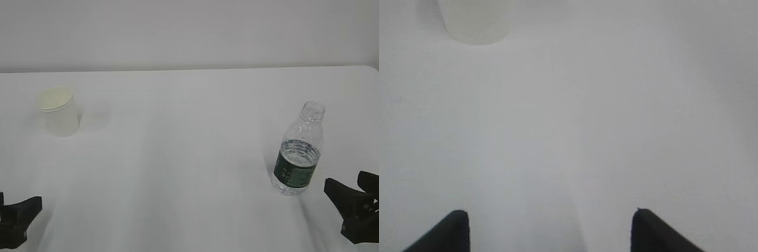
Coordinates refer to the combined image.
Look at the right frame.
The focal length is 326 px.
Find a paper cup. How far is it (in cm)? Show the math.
Pixel: (473, 20)
Opposite edges: (443, 22), (509, 22)
Apparent span = 509 - 443 = 66 px
Actual span ≈ 5.5 cm
Distance from the camera = focal length · actual span / apparent span = 326 · 5.5 / 66 = 27.2 cm
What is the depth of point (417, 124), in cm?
22.3
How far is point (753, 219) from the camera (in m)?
0.200
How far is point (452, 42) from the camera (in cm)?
28.4
